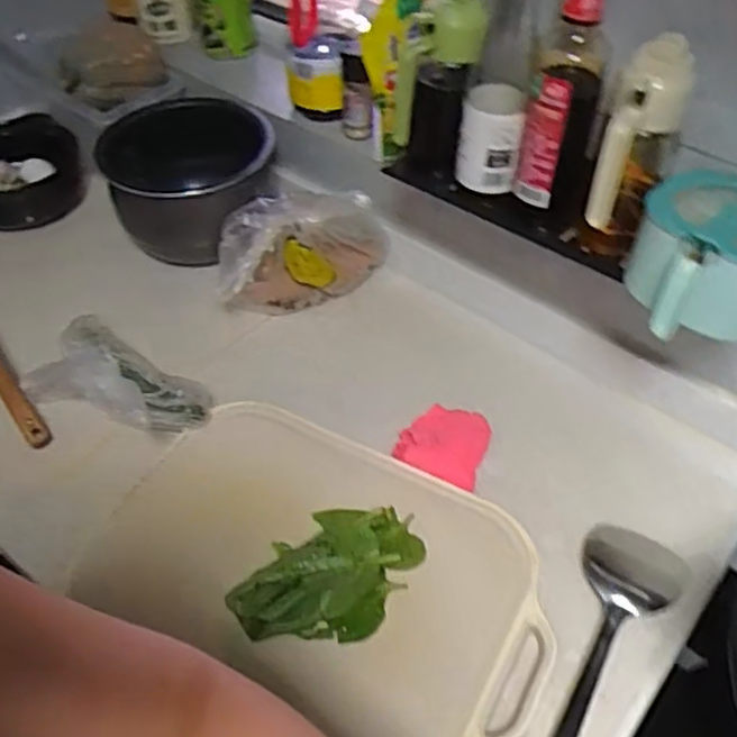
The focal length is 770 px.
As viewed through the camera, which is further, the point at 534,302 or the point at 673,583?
the point at 534,302

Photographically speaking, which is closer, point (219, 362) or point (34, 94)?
point (219, 362)

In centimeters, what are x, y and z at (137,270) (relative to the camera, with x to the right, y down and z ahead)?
(-31.2, -13.3, 103.9)

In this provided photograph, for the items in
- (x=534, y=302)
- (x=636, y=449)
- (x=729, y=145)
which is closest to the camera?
(x=729, y=145)

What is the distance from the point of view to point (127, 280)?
1.043m

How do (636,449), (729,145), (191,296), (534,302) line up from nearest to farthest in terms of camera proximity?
(729,145) → (636,449) → (534,302) → (191,296)

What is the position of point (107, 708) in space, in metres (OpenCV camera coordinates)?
(-0.117, 0.152, 0.343)

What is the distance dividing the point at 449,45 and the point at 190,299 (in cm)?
48.5

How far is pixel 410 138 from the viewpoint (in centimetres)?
80.8

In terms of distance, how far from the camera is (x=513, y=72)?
0.731 m

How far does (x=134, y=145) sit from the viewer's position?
3.403 ft

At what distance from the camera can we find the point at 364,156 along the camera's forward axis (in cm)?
99.9

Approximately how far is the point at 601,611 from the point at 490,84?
0.512 metres

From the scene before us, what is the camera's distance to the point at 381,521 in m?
0.736

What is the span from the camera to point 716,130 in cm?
67.3

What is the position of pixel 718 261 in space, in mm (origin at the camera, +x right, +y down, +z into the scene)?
(270, -83, 593)

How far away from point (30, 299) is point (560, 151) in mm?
743

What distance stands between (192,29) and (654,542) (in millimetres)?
895

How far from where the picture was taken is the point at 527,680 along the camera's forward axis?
0.675 metres

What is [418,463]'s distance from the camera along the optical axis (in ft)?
2.646

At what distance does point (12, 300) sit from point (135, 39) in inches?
15.34

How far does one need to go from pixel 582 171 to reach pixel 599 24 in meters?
0.125

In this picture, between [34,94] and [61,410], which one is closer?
[61,410]
